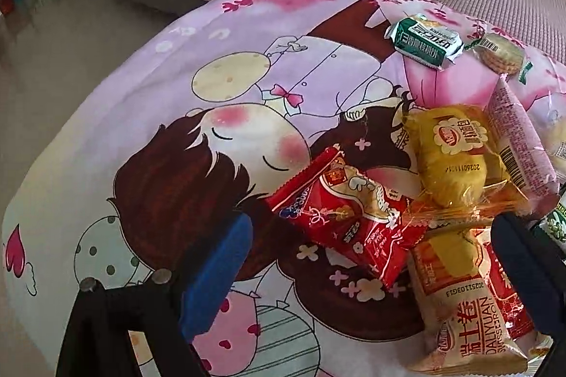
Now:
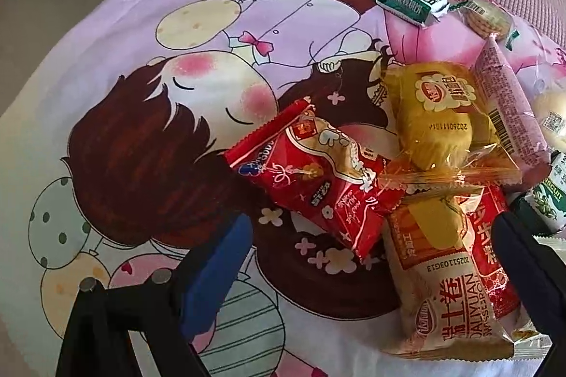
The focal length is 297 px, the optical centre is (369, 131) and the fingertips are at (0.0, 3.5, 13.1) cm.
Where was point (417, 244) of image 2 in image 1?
[437, 272]
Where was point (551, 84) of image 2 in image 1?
[565, 113]
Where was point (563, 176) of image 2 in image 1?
out of view
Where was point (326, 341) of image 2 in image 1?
[357, 361]
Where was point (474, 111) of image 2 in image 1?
[486, 152]
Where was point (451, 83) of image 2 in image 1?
[465, 126]
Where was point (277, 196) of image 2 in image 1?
[313, 235]
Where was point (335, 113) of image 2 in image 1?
[362, 157]
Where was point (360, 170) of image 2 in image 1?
[386, 210]
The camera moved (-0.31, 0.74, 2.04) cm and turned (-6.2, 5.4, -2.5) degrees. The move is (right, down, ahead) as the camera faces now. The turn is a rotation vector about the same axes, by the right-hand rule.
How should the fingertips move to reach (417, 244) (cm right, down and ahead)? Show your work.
Same point in image 1: (437, 272)
Lens distortion: too large to triangulate
Estimated depth ≈ 13.0 cm
Right of the camera ≈ 2.2 cm
Down from the camera ≈ 5.3 cm
From the fingertips = (right, down, depth) - fingertips = (2.2, 5.3, 13.0) - (0.0, 3.5, 13.1) = (2.2, 1.8, -0.1) cm
Would the fingertips close on that exact spot? maybe
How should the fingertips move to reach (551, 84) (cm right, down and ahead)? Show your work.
Same point in image 1: (565, 113)
Lens distortion: too large to triangulate
Estimated depth ≈ 22.0 cm
Right of the camera ≈ 15.7 cm
Down from the camera ≈ -4.0 cm
From the fingertips = (right, down, depth) - fingertips = (15.7, -4.0, 22.0) - (0.0, 3.5, 13.1) = (15.7, -7.5, 8.9) cm
Would the fingertips close on that exact spot? no
